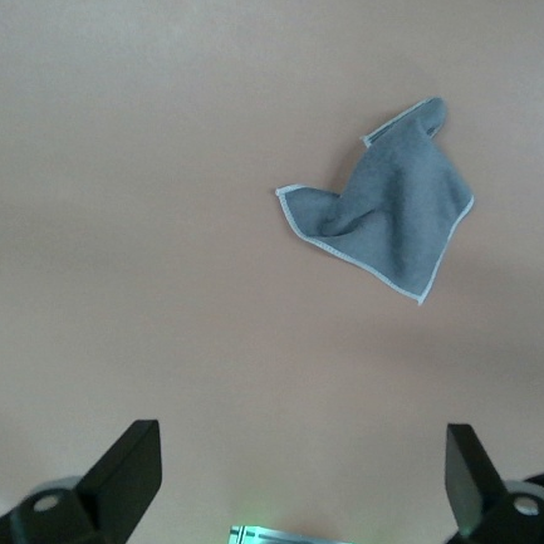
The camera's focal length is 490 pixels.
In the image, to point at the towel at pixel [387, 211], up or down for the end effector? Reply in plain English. To line up on the towel at pixel [387, 211], the camera view shows the gripper should go up.
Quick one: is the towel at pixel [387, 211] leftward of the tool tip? No
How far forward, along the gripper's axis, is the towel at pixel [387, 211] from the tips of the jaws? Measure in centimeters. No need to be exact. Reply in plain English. For the fingertips to be even with the towel at pixel [387, 211], the arm must advance 37cm.
